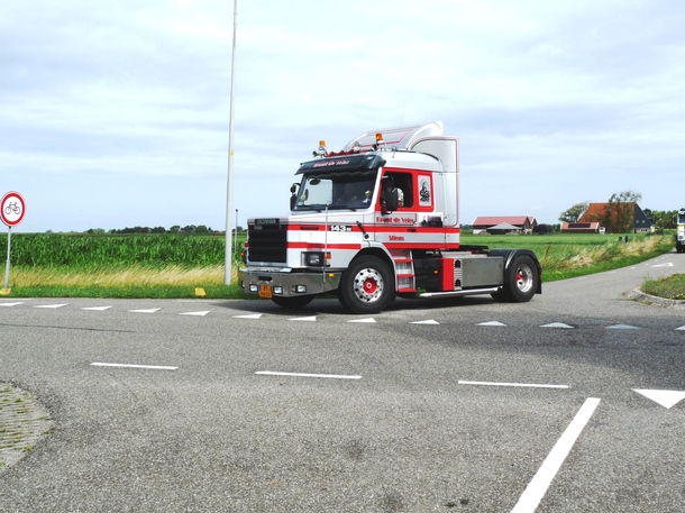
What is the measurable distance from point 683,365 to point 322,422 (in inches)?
176

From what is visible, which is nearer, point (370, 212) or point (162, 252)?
point (370, 212)

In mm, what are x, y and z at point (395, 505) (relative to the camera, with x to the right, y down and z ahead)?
(274, 1281, 4094)

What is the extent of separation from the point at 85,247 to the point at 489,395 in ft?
109

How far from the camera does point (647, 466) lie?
187 inches

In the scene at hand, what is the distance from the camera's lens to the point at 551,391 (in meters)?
7.06

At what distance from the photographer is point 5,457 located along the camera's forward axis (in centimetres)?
495

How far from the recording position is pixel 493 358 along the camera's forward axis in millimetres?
8918

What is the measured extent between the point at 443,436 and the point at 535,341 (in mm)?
5210

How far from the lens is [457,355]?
30.2 ft

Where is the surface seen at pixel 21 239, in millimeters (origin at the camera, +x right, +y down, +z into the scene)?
(-15784, -830, 39185)

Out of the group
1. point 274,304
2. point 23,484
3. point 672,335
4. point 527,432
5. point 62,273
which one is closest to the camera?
point 23,484

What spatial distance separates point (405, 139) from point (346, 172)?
146cm

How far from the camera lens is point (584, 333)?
11.1 meters

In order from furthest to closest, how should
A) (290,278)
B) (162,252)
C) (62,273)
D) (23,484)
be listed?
(162,252) → (62,273) → (290,278) → (23,484)

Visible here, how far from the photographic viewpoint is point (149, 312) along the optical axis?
14.0 m

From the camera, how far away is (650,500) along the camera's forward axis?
415cm

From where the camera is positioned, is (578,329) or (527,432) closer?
(527,432)

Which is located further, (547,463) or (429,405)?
(429,405)

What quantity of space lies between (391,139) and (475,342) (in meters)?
6.02

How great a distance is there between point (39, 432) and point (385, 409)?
2576mm

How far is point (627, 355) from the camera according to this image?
9.12 m

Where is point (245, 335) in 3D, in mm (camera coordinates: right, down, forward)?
(-1342, 1086, 11004)
